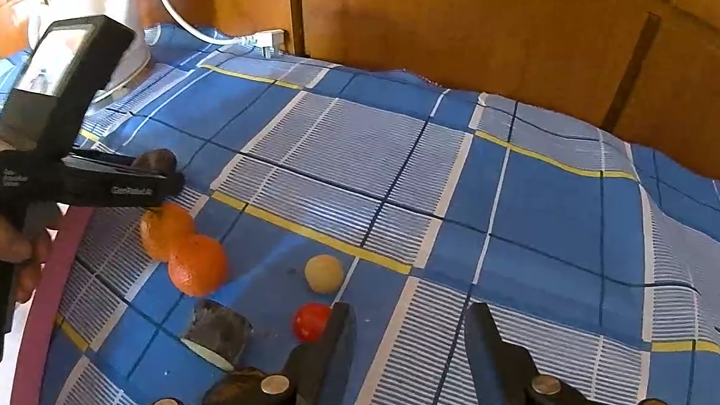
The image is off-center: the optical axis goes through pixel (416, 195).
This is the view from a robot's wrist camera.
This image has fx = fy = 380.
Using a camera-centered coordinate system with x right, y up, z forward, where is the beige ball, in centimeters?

(-5.1, -3.5, 22.1)

